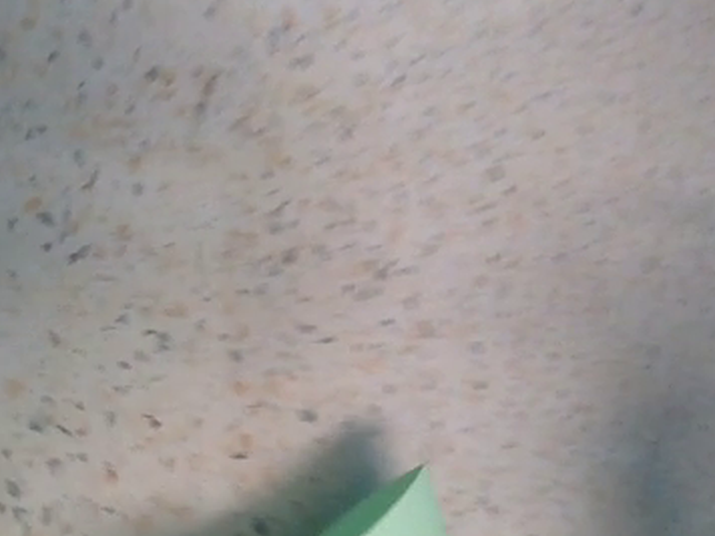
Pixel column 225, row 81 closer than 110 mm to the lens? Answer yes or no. no
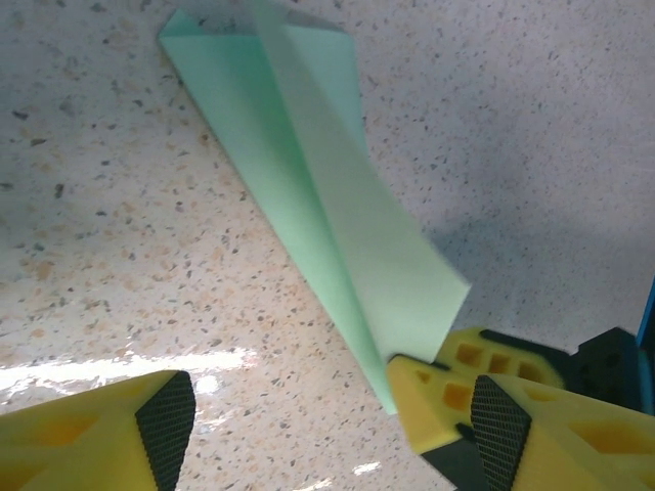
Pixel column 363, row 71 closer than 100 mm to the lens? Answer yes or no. no
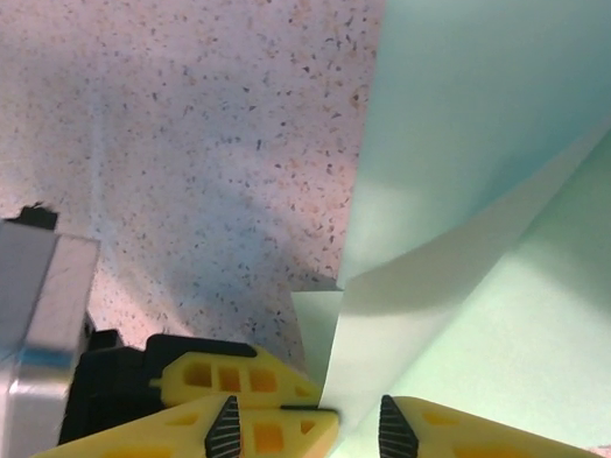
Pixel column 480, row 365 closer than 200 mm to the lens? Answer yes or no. yes
